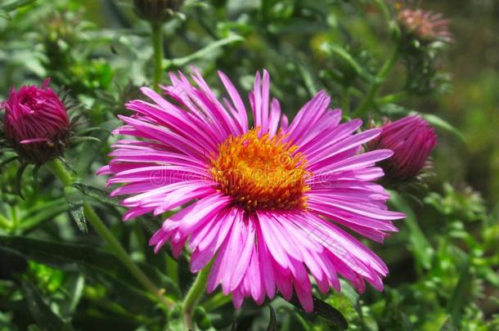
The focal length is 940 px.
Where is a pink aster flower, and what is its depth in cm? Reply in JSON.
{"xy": [254, 188], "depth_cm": 12.7}
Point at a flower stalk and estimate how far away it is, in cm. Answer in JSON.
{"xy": [110, 238], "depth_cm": 13.6}
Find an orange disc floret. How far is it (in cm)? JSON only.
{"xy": [261, 172], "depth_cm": 13.0}
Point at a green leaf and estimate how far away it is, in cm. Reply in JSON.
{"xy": [202, 52], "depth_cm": 15.5}
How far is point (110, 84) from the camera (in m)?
0.16
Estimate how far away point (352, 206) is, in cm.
12.3
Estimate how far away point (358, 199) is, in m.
0.12
